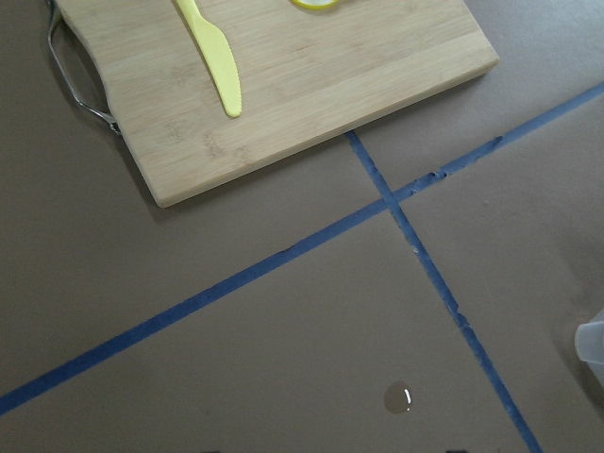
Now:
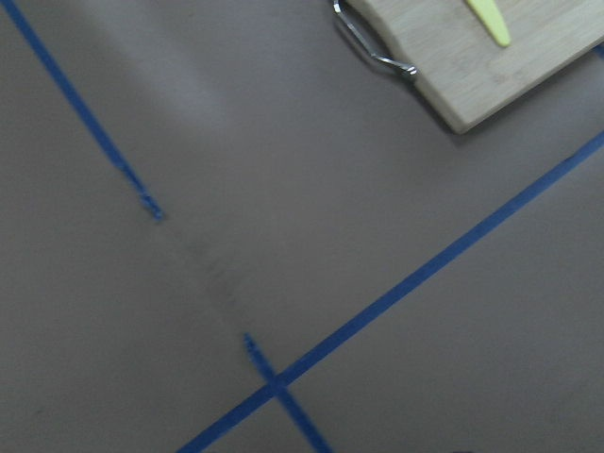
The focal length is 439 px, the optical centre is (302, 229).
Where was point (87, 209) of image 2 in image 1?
out of view
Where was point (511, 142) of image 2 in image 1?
[222, 226]
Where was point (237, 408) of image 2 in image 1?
out of view
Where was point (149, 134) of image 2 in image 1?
out of view
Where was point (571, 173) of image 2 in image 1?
[282, 270]
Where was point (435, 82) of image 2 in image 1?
[138, 144]
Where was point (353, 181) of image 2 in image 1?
[11, 246]
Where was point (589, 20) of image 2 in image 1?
[339, 103]
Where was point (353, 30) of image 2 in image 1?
[68, 65]
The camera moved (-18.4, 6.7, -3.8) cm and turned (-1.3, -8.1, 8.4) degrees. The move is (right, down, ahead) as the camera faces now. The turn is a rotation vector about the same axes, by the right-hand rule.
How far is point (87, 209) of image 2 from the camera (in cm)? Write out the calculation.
In image 1: out of view, so can't triangulate
Estimated depth ≈ 33.4 cm
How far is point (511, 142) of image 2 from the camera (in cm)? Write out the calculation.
In image 1: (222, 226)
Lens distortion: small
Corrected for the turn = (222, 226) rotated by (1.3, 8.1, -8.4) degrees = (284, 223)
Shift in x = 284 - 511 = -227 px
Pixels from centre = 284 - 302 = -18 px
Depth = (focal length · move right - pixels from centre · move ahead) / shift = (439 · (-18.4) - (-18) · (-3.8)) / (-227) = (-8077.6 - 68.4) / (-227) = -8146 / (-227) = 35.9 cm
